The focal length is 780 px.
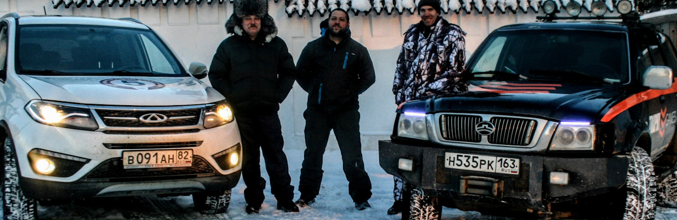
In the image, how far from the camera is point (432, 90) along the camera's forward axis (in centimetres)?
583

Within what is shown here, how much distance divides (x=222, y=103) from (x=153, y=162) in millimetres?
810

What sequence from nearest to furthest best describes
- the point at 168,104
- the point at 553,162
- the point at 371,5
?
the point at 553,162
the point at 168,104
the point at 371,5

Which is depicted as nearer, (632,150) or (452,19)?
(632,150)

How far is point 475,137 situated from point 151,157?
2.08m

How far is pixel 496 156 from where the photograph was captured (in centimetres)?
447

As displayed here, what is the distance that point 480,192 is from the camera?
4.50 metres

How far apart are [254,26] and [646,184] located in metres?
3.07

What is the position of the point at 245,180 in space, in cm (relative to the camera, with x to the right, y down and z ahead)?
(-75, 57, 628)

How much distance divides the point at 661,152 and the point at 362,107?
15.9 ft

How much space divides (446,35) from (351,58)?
2.61ft

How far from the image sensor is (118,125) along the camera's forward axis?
16.6 ft

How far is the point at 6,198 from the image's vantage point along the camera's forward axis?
525 cm

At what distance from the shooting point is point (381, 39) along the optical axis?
10107mm

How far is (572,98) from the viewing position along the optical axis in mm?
4638

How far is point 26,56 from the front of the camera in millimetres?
5852

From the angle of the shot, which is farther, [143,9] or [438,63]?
[143,9]

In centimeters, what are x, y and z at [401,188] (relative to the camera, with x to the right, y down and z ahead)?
(50, 62, 615)

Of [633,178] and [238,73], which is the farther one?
[238,73]

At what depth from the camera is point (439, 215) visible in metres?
5.24

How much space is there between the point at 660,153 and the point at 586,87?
1.20 m

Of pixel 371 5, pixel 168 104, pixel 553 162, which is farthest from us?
pixel 371 5

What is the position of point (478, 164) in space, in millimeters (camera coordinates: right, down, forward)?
(814, 313, 4516)
